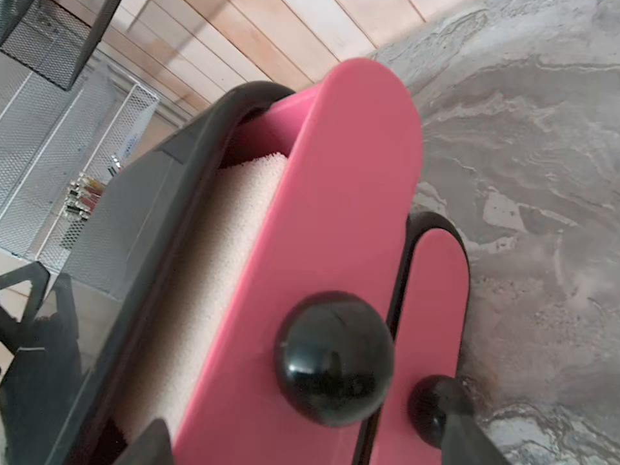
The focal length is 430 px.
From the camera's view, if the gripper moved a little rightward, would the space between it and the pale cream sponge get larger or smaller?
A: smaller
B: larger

B

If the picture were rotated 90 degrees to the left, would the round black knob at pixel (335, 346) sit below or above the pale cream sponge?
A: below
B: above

B

